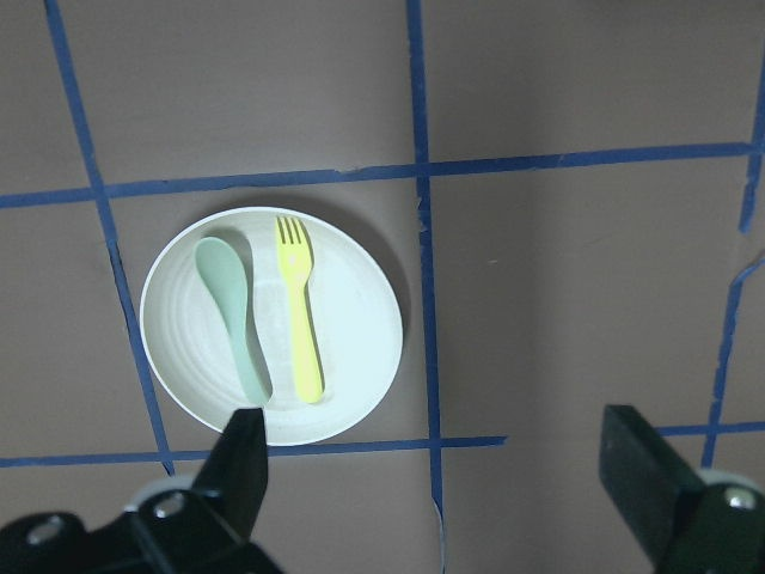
Q: Robot, how far up or down in your own frame do you need to shift to line up with the fork @ column 293, row 244? Give it in cm. Just the number. Use signs: + is down.
A: -1.5
Q: What is the fingertip distance to the plate @ column 354, row 305? Give it in cm. Just the number.
A: 28.3
Q: How far must the jaws travel forward to reach the level of the fork @ column 293, row 244? Give it in cm. Just the number.
A: 25.9
Q: How far is the pale grey-green plastic spoon @ column 219, row 263 from where the fingertips are? Give it in cm. Just the number.
A: 30.5
Q: The fork @ column 293, row 244: left or right of the hand?
A: left
